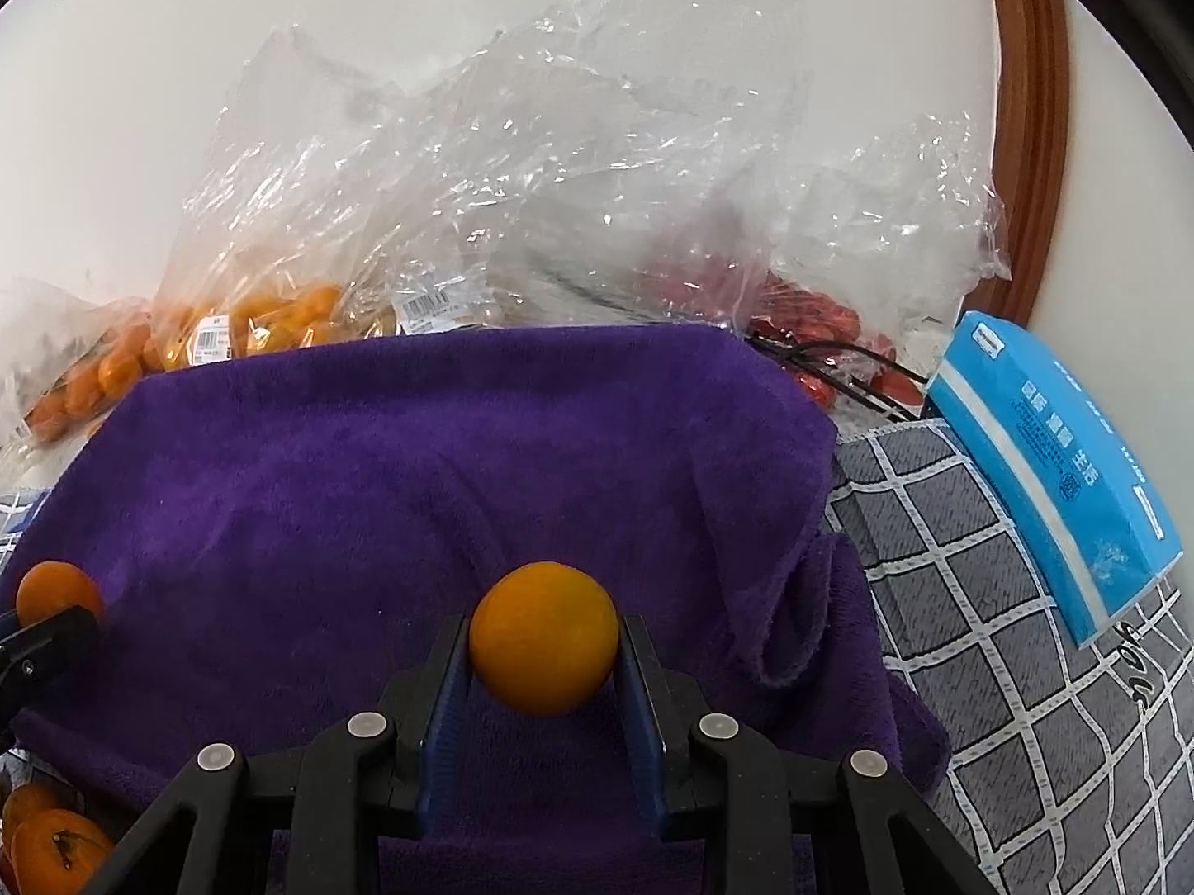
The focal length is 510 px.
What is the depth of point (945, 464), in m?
0.174
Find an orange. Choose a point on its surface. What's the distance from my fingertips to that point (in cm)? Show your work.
Where the fingertips would meet: at (546, 641), depth ≈ 12.9 cm
Orange: at (544, 636), depth ≈ 10.0 cm
Ahead = object depth - fingertip depth = 10.0 - 12.9 = -2.9 cm
Right of the fingertips ≈ -0.1 cm
Down from the fingertips ≈ -0.9 cm
Straight-line distance = √(ahead² + right² + down²) = √((-2.9)² + (-0.1)² + (-0.9)²) = 3.0 cm
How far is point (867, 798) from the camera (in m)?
0.054
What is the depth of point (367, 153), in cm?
24.1
